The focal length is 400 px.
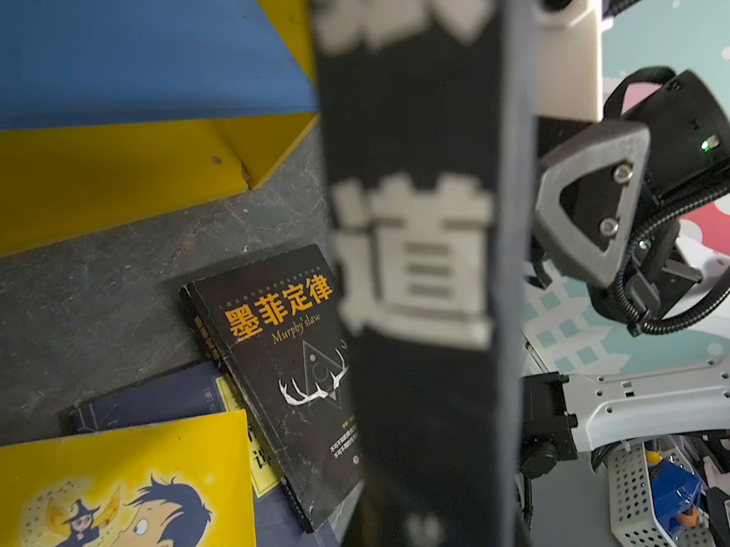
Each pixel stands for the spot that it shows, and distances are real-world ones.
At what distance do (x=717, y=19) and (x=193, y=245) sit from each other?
2.282 feet

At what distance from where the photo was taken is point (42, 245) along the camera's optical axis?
1.103ft

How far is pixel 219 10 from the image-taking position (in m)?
0.35

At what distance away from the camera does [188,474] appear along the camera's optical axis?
30.4 centimetres

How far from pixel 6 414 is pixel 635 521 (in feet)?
2.54

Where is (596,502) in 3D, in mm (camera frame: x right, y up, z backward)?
(397, -363, -659)

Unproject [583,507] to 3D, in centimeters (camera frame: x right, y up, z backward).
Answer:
(35.4, -34.9, -62.6)

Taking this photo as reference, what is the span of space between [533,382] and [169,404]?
367mm

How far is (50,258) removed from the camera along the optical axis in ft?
1.11

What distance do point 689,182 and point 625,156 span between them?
0.11 metres

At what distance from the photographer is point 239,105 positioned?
0.32 metres

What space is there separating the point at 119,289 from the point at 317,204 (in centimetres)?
25.2

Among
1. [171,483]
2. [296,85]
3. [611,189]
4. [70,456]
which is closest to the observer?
[611,189]

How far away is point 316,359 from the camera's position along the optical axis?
40.7cm

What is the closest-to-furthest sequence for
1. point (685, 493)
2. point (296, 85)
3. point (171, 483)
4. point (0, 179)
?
point (171, 483), point (0, 179), point (296, 85), point (685, 493)

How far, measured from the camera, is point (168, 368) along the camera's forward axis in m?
0.35

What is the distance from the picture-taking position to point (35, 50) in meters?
0.23

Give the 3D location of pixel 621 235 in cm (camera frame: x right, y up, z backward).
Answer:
(10.8, 1.5, -15.2)

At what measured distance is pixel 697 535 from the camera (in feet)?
2.15

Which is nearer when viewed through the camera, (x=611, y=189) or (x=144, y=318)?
(x=611, y=189)

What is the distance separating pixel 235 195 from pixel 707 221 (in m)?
0.66

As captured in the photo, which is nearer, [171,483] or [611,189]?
[611,189]
